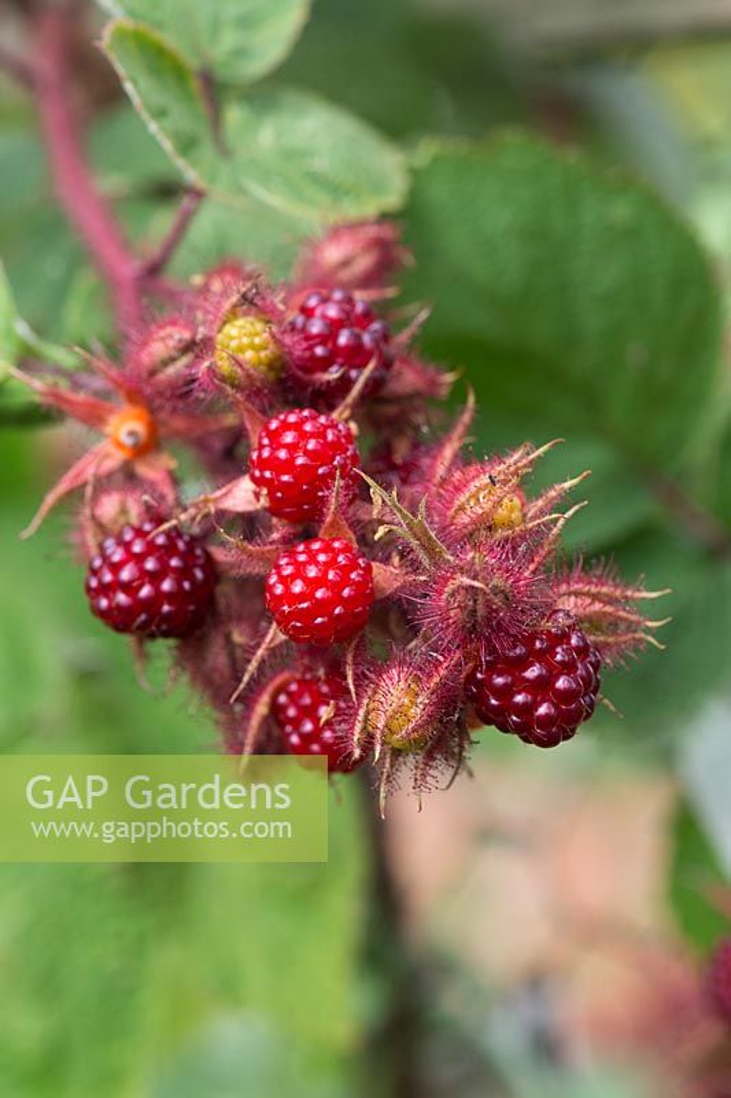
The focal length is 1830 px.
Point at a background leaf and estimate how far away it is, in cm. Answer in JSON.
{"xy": [259, 140], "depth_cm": 20.1}
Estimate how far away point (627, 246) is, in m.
0.23
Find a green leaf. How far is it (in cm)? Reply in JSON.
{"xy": [568, 308], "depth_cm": 22.9}
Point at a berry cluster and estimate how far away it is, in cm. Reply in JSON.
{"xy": [332, 526], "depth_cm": 15.6}
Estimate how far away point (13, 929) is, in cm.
29.5
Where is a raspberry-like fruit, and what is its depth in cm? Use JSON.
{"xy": [151, 582], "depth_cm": 16.0}
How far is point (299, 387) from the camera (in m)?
0.17
